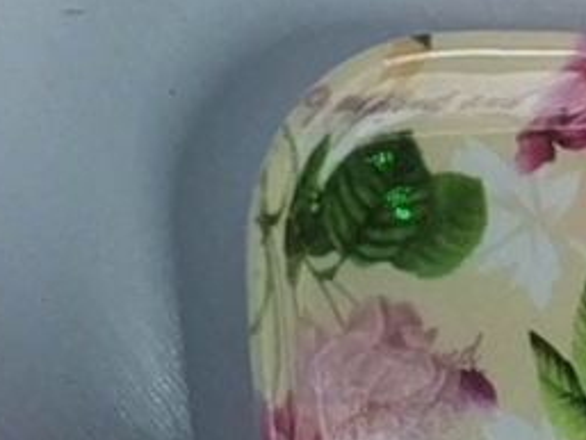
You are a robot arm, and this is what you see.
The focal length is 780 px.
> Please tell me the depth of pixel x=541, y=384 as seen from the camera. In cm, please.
10.5 cm
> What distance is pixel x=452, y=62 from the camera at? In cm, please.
9.4 cm
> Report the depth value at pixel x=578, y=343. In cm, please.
10.7 cm
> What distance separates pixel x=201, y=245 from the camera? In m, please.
0.094 m
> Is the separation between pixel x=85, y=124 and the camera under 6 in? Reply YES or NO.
YES
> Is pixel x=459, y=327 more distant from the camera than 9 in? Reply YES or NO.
NO
